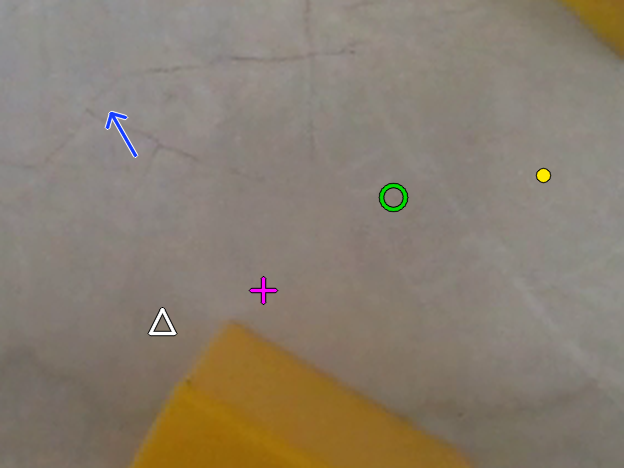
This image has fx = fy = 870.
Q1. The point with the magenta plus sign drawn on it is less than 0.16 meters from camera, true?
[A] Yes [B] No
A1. [A]

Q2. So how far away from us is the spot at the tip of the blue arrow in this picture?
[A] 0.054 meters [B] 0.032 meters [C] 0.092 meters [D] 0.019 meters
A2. [C]

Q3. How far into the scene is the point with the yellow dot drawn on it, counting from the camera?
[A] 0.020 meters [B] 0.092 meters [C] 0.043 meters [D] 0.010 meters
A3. [B]

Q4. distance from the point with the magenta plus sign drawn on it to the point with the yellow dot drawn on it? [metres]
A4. 0.030 meters

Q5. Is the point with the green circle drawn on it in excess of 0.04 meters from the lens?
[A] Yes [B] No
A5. [A]

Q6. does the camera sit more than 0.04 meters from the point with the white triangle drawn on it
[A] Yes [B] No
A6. [A]

